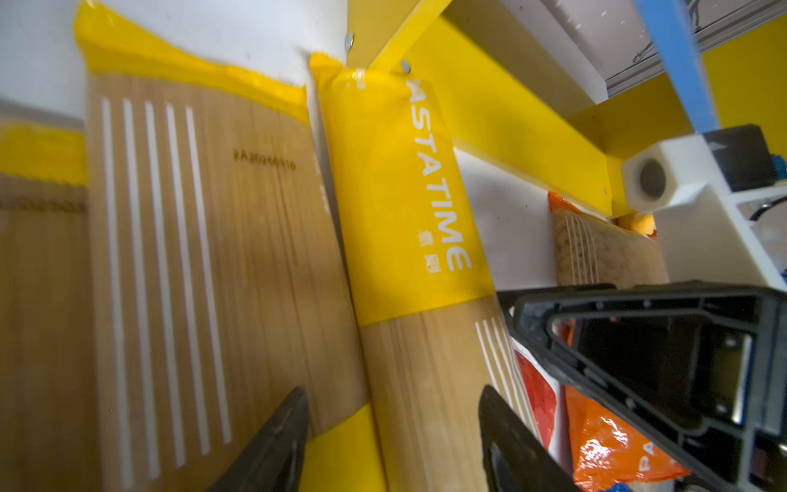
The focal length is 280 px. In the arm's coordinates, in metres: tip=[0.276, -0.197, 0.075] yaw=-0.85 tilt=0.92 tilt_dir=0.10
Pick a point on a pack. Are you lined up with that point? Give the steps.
Pack: at (425, 405)
Where the gripper would land, going straight down: (350, 384)
Offset right in the image ≈ 0.026 m
Offset up in the image ≈ -0.008 m
Image right, in the arm's axes = (cos(yaw), sin(yaw)) = (cos(-0.85), sin(-0.85)) = (0.660, -0.751)
Image up, in the arm's axes = (-sin(yaw), cos(yaw)) = (0.751, 0.660)
Move = offset right × image right + offset up × image up = 0.026 × (0.660, -0.751) + (-0.008) × (0.751, 0.660) = (0.011, -0.025) m
Target = tip + move = (0.276, -0.197) + (0.011, -0.025) = (0.287, -0.222) m
Length of the move = √(0.011² + (-0.025)²) = 0.027 m
Lined up (within 0.02 m)? 0.027 ≥ 0.02, so no
